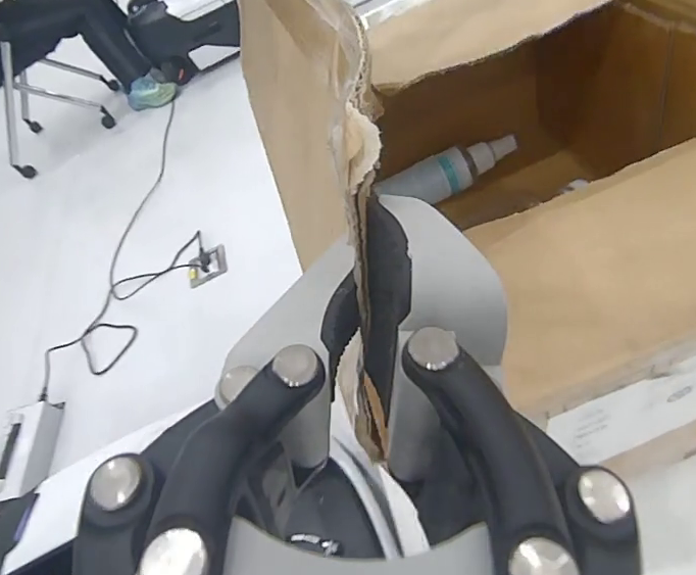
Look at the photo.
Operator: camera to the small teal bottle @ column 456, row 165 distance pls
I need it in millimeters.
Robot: 375mm.
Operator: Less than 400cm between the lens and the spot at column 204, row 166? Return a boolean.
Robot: True
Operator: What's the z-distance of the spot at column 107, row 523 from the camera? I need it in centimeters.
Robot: 7.0cm.
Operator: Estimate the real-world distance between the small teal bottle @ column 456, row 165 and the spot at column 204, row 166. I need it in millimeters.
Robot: 1529mm.
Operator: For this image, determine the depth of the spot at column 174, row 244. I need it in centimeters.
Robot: 155.4cm.
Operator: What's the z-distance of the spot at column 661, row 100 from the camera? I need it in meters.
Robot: 0.281m.
